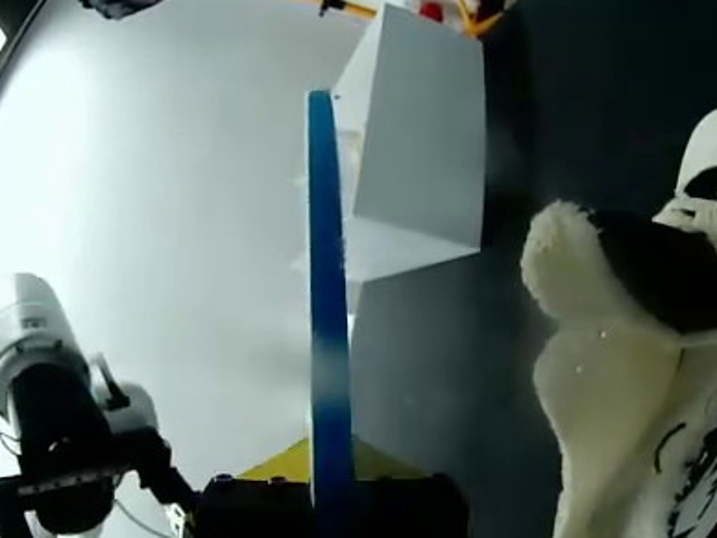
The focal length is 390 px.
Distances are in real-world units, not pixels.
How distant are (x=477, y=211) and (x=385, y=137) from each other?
120 mm

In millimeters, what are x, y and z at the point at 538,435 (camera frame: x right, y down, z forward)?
(138, 121, 252)

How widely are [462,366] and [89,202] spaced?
1.642m

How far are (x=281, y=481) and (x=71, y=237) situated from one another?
174.7 cm

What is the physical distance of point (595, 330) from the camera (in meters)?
0.140

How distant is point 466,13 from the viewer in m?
1.597

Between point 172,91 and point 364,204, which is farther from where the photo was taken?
point 172,91

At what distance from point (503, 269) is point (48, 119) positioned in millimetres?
1984

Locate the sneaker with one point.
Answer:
(666, 400)

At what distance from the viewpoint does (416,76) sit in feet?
1.291

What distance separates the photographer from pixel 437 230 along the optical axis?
372 millimetres

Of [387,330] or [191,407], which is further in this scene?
[191,407]

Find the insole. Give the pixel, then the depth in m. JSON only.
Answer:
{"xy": [324, 420], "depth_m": 0.074}

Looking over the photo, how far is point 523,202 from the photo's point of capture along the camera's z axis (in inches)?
13.09

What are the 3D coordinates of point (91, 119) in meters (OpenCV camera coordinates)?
(-1.187, -0.713, 1.378)

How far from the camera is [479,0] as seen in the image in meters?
1.625

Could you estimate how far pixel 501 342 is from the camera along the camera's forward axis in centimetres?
32.4

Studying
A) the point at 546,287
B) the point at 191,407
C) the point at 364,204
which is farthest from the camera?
the point at 191,407

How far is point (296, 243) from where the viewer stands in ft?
5.288
